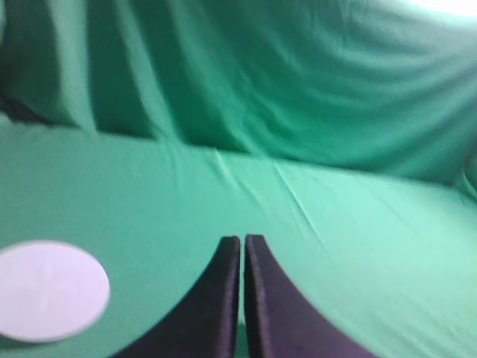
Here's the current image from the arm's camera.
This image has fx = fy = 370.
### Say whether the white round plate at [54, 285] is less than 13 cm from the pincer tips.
no

